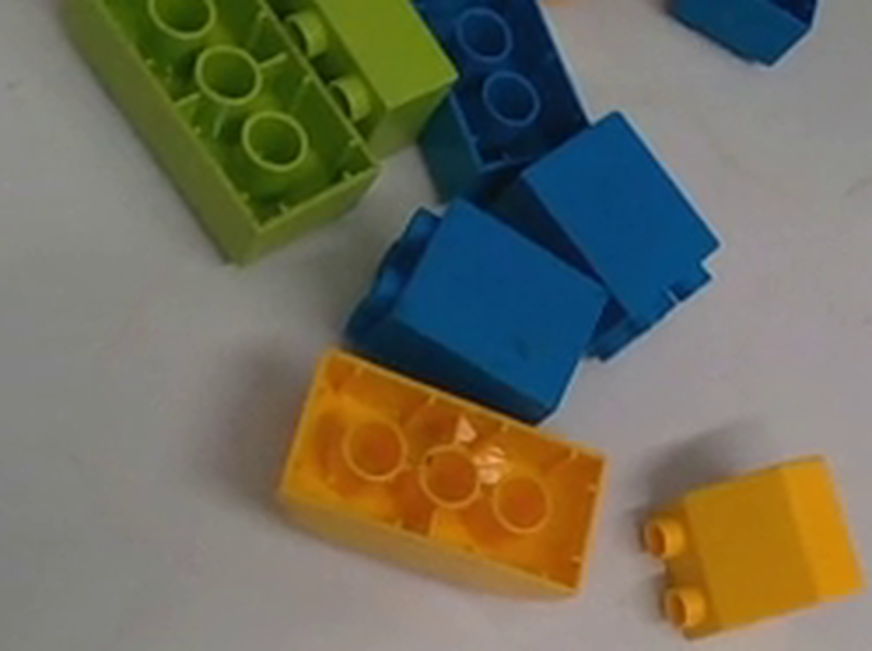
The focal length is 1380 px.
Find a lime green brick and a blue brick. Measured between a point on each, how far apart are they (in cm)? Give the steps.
Lime green brick: pixel (169, 26), depth ≈ 28.3 cm
Blue brick: pixel (474, 313), depth ≈ 27.4 cm
Offset across the image ≈ 8.8 cm
Depth offset = 28.3 − 27.4 = 0.9 cm
Distance = √(offset across the image² + depth offset²) = √(8.8² + 0.9²) = 8.8 cm
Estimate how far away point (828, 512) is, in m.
0.300
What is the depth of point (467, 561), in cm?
27.7
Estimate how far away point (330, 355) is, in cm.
26.9
